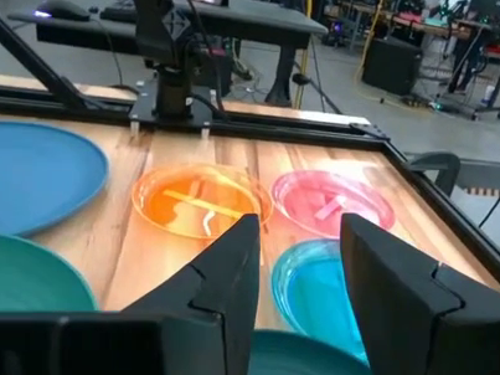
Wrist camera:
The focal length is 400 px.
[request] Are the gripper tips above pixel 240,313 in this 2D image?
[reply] yes
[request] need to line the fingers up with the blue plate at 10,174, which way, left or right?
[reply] left
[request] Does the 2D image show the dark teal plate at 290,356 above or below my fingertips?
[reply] below
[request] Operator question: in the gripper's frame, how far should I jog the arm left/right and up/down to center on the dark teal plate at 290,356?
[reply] 0.4cm to the right, 16.6cm down
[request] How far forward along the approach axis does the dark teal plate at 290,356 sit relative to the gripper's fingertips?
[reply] 11.2cm
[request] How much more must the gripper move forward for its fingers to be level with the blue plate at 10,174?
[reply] 31.4cm
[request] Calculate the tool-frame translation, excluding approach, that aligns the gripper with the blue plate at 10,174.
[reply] 29.8cm to the left, 11.8cm down
